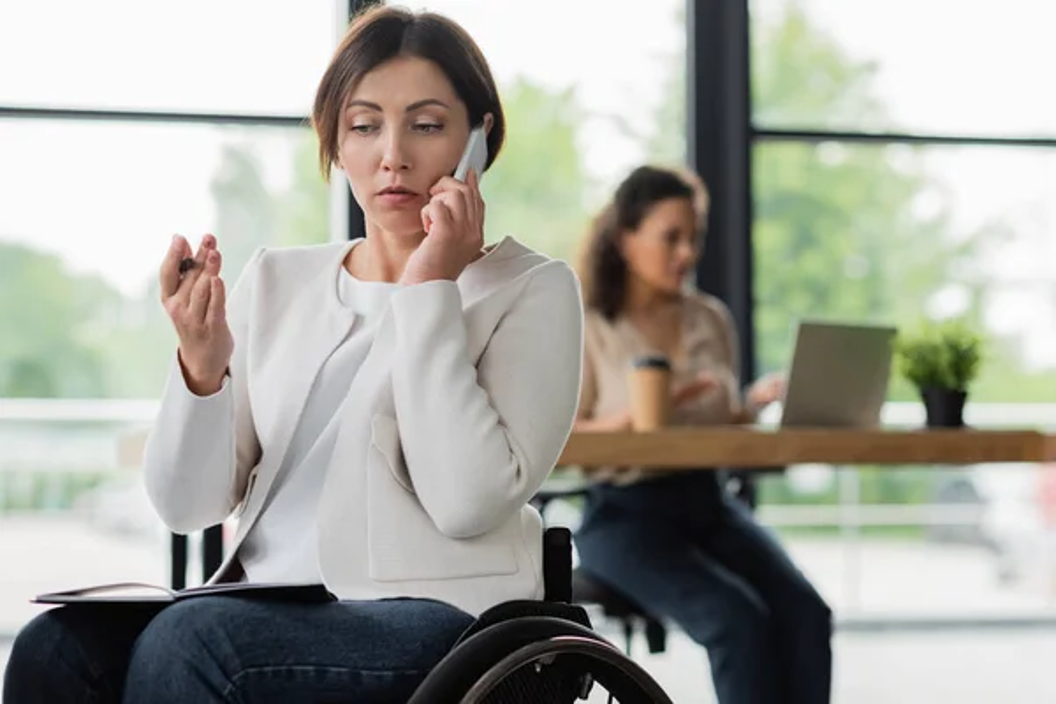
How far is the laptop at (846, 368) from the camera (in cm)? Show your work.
Opposite edges: (788, 374), (890, 374)
Physical span ≈ 19.7 cm
Apparent span = 890 - 788 = 102 px
Focal length ≈ 2850 px
Depth = focal length * physical span / apparent span = 2850 * 19.7 / 102 = 550.4 cm
